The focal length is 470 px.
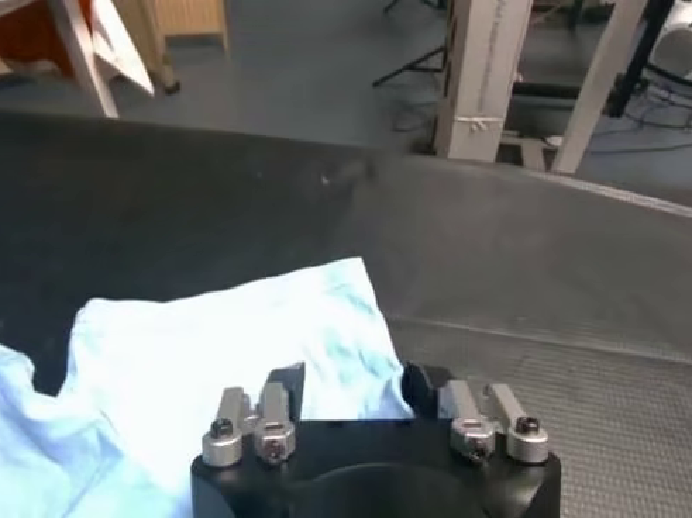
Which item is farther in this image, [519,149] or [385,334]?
[519,149]

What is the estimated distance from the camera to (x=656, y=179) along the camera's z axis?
1.663 m

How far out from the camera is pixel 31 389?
20.7 centimetres

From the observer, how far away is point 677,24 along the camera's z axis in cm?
205.6

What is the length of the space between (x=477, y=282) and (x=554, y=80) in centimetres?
229.5

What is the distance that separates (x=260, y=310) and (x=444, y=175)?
0.172 metres

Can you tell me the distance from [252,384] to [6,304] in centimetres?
15.2

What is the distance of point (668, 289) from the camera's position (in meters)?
0.267

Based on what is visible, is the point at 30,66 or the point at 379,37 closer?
the point at 30,66

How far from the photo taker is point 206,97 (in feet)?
6.837

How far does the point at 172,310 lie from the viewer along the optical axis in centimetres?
24.9

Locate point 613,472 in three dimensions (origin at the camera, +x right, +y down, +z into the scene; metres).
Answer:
(0.116, 0.092, 0.199)

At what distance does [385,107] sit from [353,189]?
1787 mm

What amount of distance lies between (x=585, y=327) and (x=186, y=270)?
0.228 metres

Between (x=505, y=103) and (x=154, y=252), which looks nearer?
(x=154, y=252)

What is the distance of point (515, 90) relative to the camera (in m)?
2.028

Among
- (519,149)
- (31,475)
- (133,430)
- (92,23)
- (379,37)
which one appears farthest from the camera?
(379,37)

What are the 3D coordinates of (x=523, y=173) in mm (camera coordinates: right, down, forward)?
(129, -62, 341)

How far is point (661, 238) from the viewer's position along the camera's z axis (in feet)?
0.965

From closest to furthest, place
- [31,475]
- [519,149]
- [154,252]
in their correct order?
[31,475] → [154,252] → [519,149]

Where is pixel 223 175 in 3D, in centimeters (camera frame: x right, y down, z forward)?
(-9.1, -6.2, 34.2)

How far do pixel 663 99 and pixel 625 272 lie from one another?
2.260 meters

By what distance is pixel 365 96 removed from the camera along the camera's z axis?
81.61 inches
